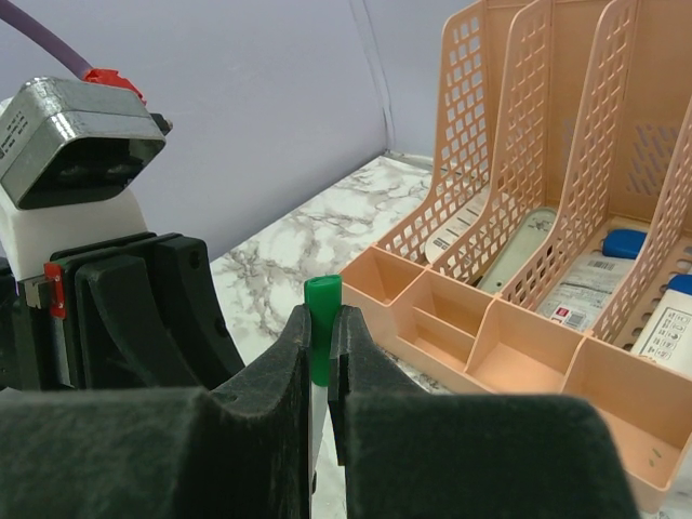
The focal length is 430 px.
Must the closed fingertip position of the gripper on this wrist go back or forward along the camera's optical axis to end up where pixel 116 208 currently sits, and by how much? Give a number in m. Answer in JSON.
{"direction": "forward", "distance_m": 0.026}

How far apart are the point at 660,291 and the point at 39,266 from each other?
525mm

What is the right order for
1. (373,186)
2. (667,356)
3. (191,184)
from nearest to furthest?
(667,356)
(191,184)
(373,186)

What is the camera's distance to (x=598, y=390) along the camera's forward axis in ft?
1.178

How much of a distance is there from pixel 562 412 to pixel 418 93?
780 mm

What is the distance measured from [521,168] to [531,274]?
0.495 feet

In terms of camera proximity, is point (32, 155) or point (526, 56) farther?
point (526, 56)

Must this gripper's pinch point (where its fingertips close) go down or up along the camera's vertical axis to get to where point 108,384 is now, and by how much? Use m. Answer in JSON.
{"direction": "down", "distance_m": 0.028}

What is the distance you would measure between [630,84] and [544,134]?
10.6 centimetres

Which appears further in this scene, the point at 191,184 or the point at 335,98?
the point at 335,98

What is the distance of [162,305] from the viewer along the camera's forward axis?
0.183 metres

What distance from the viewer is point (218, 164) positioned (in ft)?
2.312

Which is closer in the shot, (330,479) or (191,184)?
(330,479)

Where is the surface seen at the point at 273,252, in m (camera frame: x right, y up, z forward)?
(-0.123, 0.015, 0.700)

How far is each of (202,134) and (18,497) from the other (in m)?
0.707

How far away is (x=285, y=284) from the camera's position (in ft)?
2.053

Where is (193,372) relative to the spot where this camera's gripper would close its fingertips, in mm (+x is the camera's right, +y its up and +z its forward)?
(-56, -27, 24)

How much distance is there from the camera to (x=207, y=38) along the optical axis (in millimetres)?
621

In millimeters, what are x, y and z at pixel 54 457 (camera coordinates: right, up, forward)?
(-22, -15, 31)

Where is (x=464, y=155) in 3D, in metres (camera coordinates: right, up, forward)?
(0.158, 0.144, 0.576)

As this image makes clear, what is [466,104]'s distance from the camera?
52.5 centimetres

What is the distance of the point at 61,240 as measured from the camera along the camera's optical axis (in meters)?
0.155

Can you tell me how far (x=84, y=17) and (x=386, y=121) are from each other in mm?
527

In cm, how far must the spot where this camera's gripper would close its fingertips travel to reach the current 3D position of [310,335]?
3.3

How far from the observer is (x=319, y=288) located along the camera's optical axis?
0.452 ft

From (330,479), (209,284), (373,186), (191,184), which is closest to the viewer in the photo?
(330,479)

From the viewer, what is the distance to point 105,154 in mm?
140
